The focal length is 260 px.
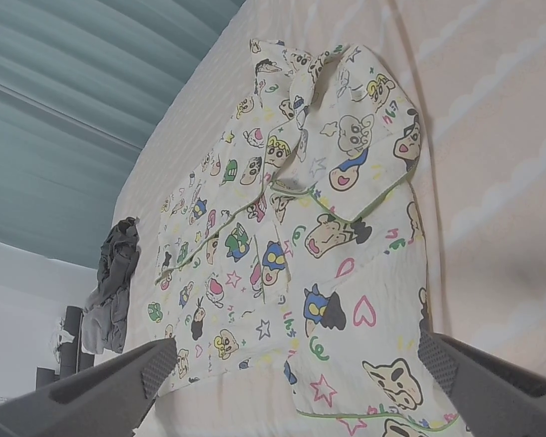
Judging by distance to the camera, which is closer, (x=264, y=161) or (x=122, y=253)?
(x=264, y=161)

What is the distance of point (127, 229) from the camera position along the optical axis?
88.6cm

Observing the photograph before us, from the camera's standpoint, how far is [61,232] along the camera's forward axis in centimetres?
201.2

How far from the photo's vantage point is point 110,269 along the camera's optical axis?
73.4 centimetres

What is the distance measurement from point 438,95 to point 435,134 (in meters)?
0.041

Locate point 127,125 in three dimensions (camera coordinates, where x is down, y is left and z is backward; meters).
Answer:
(-0.626, 1.005, -1.597)

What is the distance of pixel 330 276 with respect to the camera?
206 millimetres

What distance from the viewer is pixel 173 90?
1521 millimetres

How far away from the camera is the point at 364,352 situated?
176mm

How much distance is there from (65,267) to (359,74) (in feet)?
10.205

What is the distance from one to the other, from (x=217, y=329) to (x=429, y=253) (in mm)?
282

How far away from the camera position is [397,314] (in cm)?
16.2

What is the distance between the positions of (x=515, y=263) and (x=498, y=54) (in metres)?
0.179

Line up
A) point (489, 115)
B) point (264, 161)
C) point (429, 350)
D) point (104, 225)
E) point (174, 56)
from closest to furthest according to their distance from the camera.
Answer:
point (429, 350) < point (489, 115) < point (264, 161) < point (174, 56) < point (104, 225)

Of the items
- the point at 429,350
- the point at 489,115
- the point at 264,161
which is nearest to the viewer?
the point at 429,350

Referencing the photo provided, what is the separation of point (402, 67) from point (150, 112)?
1.759 m

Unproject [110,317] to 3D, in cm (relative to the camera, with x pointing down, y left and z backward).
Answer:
(30.6, 50.5, -70.5)

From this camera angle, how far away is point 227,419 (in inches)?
11.08

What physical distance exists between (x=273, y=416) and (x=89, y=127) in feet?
6.428

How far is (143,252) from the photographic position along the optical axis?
755 millimetres

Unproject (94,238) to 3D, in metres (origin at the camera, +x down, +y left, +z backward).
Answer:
(0.191, 1.692, -2.183)

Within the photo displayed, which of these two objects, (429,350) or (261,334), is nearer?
(429,350)
